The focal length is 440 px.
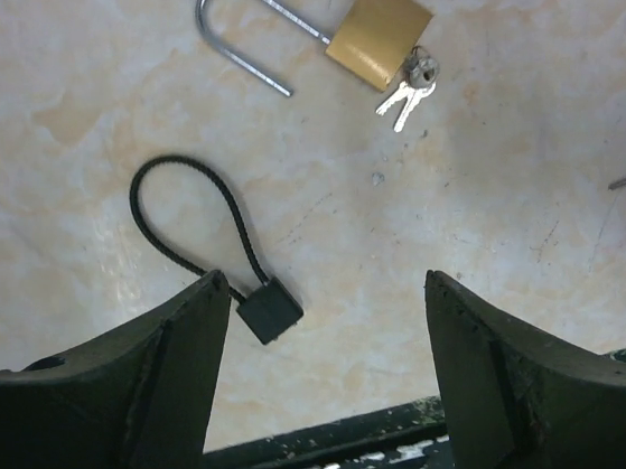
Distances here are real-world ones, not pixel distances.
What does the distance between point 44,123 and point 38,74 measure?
30 mm

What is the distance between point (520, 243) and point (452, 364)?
0.218 m

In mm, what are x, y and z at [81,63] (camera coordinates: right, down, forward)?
(-144, -106, 271)

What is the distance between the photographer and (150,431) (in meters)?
0.087

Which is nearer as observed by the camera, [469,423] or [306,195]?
[469,423]

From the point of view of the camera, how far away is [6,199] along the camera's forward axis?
0.923 ft

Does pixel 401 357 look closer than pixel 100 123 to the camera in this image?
No

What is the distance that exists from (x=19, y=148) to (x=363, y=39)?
0.739ft

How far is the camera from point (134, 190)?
281 millimetres

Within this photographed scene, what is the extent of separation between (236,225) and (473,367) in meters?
0.213

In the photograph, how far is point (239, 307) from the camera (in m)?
0.282

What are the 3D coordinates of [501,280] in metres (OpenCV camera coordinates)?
(0.134, 0.033, 0.307)

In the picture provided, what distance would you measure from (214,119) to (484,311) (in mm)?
224

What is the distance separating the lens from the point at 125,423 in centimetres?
7.7

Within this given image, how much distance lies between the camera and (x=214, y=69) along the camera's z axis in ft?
0.904

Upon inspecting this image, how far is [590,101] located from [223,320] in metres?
0.290

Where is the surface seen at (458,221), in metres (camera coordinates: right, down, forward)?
(0.100, -0.009, 0.299)

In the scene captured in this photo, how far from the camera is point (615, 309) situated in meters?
0.315

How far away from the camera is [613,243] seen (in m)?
0.307

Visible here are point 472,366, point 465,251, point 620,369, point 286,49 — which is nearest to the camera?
point 620,369

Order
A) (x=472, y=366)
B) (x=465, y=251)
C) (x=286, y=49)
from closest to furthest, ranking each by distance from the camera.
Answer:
1. (x=472, y=366)
2. (x=286, y=49)
3. (x=465, y=251)

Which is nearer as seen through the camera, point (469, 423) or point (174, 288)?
point (469, 423)

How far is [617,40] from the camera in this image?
285 mm
